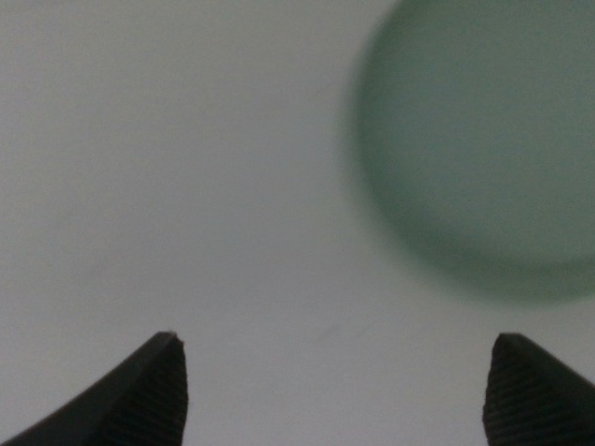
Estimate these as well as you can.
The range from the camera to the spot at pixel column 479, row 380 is 27 centimetres.
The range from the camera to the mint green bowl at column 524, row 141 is 28 centimetres.
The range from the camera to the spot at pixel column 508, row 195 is 28 centimetres.
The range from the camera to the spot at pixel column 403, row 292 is 28 centimetres.
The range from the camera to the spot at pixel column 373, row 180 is 29 centimetres.
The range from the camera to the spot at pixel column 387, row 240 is 29 centimetres.
